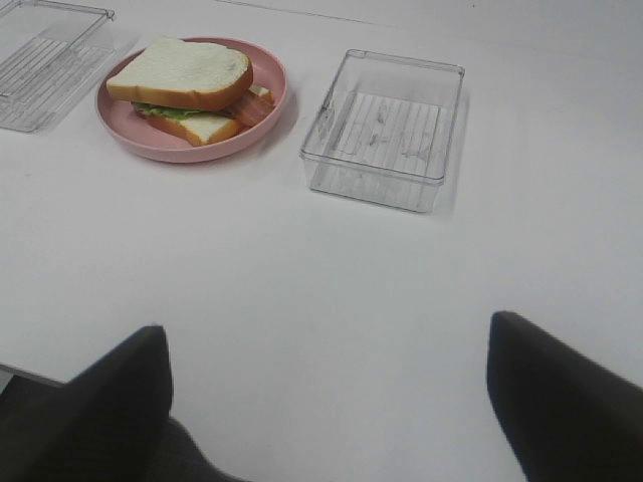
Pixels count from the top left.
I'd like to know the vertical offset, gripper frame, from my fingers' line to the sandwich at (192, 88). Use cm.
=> 1.8 cm up
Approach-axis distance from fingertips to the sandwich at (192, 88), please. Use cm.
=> Approximately 41.7 cm
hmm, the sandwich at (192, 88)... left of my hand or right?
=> Left
